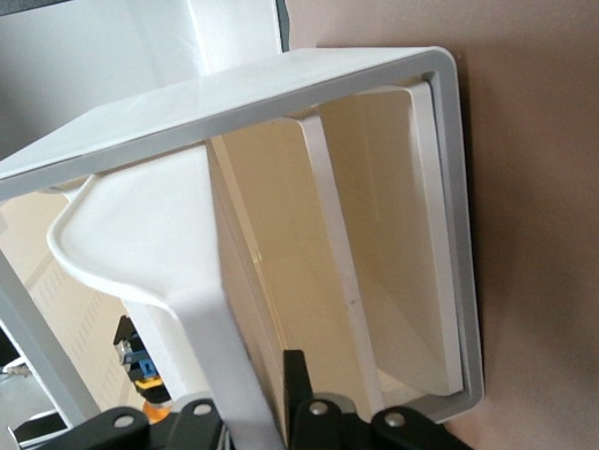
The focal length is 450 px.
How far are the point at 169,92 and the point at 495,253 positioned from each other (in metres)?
0.338

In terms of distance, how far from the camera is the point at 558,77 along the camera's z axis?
189 millimetres

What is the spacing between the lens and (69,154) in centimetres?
23.0

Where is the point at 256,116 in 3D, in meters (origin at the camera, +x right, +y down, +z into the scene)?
(-0.023, -0.058, 0.238)

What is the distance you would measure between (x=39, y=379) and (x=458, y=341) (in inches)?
11.41

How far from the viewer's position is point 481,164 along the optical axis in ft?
0.879

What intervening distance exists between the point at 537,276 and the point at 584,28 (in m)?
0.129

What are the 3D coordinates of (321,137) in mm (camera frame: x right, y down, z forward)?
(13, -50, 254)

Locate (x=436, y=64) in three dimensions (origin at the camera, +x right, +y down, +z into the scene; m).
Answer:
(0.076, -0.089, 0.247)

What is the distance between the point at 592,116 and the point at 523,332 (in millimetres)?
148

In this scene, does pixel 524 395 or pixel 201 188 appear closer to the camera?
pixel 201 188

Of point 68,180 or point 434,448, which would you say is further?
point 68,180

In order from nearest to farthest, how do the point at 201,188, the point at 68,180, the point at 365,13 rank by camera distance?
the point at 201,188 < the point at 68,180 < the point at 365,13

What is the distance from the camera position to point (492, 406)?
349 millimetres

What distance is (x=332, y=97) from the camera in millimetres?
242

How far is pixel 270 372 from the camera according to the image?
132mm

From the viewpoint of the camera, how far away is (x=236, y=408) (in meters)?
0.114

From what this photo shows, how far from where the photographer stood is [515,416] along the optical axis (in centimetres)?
31.4

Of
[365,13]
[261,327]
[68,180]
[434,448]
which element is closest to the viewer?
[434,448]

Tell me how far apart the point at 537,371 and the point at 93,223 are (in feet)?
0.860

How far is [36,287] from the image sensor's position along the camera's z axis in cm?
28.7

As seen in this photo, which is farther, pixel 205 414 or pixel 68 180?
pixel 68 180

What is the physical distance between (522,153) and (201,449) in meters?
0.208
